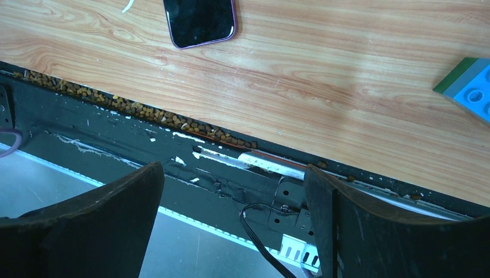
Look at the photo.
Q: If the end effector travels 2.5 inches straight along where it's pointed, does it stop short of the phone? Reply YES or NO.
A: YES
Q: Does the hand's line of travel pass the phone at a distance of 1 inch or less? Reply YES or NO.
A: NO
